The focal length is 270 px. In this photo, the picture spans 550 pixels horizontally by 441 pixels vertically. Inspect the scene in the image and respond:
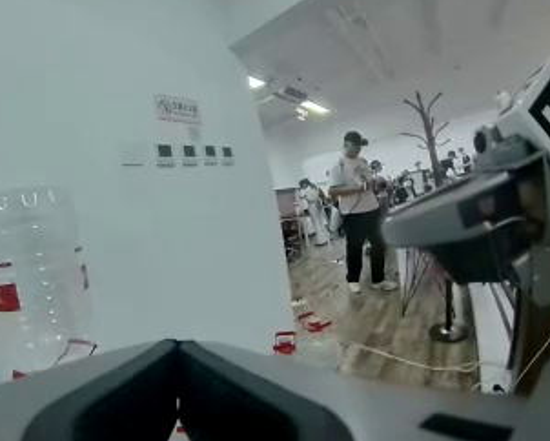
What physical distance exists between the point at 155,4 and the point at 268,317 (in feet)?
5.779

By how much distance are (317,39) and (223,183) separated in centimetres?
432.5

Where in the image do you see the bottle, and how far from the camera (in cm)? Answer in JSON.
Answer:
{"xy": [26, 281], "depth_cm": 37.2}

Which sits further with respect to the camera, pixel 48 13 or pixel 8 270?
pixel 48 13

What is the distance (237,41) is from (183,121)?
81.3 cm

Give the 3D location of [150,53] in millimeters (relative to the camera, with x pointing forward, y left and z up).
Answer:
(990, 489, 739)

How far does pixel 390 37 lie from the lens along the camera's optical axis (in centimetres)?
469.5

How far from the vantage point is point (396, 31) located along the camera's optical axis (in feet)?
14.911

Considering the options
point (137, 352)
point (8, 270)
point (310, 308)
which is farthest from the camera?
point (310, 308)

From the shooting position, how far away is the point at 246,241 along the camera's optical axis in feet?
4.662

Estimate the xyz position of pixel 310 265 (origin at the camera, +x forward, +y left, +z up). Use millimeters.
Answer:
(5307, -665, -816)

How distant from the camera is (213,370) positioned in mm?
85

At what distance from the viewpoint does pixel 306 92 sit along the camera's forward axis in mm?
5737

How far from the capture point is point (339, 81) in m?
5.999

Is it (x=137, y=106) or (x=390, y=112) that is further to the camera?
(x=390, y=112)

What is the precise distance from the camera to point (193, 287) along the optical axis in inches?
42.25

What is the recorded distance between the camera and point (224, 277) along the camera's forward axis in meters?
1.248

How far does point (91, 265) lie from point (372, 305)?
2917mm
